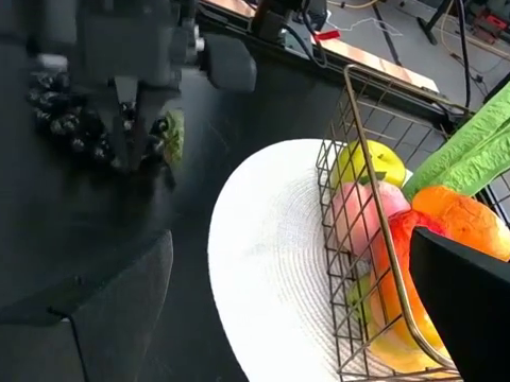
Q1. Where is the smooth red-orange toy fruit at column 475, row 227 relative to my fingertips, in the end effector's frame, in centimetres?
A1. Right: 16.1 centimetres, down: 7.1 centimetres and forward: 15.6 centimetres

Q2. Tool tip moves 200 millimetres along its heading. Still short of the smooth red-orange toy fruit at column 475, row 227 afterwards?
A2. No

